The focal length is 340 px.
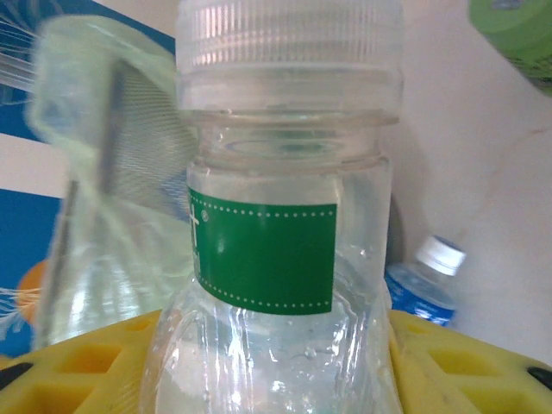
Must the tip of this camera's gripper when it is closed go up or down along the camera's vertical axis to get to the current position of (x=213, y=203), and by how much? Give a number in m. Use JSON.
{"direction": "up", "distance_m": 0.034}

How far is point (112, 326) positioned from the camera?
0.261 ft

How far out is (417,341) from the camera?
0.073 m

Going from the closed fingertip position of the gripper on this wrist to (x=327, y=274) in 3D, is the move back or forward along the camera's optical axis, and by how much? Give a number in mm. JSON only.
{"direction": "back", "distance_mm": 22}

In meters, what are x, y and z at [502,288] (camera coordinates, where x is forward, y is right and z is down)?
(0.259, 0.176, 0.063)

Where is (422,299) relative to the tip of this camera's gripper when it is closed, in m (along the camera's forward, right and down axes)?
(0.161, 0.111, 0.037)

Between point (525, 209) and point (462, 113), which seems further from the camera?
point (462, 113)

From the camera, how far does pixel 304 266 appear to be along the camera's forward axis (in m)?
0.070

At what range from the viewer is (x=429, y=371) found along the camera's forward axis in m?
0.064

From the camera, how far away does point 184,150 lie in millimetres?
197

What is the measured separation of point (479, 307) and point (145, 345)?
11.09 inches

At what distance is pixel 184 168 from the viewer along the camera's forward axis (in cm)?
19.4

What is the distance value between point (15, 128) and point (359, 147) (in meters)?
0.798

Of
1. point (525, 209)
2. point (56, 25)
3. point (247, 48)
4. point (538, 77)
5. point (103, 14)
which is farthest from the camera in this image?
point (103, 14)

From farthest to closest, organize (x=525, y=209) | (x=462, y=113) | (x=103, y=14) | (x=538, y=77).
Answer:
(x=103, y=14), (x=462, y=113), (x=525, y=209), (x=538, y=77)

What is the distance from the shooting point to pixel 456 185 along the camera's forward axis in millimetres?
304

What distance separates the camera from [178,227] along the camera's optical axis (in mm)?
190

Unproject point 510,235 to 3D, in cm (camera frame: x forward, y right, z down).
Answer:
(26.2, 18.4, 2.2)

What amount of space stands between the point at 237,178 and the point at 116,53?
16.7cm

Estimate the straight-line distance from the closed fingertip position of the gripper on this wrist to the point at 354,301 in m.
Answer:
0.027

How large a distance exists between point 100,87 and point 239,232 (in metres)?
0.157

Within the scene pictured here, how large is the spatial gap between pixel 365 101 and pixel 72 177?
0.150 meters

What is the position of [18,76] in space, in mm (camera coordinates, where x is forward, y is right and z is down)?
(658, -501, -256)

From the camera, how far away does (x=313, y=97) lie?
0.237ft

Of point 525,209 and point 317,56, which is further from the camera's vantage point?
point 525,209

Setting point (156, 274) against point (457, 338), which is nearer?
point (457, 338)

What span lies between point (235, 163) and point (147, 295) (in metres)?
0.134
